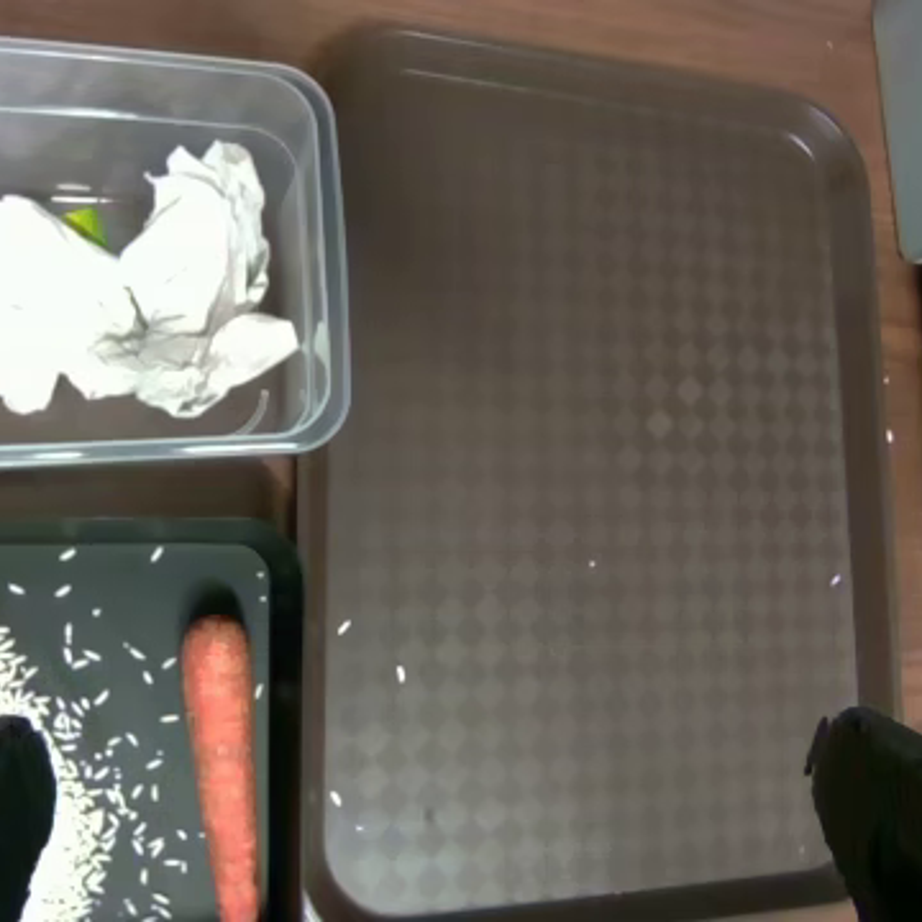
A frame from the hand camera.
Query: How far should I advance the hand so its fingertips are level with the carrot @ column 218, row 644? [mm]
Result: 187mm
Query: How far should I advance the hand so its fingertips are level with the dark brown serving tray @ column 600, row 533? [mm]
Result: 273mm
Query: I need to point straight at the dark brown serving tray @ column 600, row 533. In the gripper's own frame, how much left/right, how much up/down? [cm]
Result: 8.4cm to the right, then 13.4cm down
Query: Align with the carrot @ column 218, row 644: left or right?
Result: left
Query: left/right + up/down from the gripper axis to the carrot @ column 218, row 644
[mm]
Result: 79mm to the left, then 133mm down
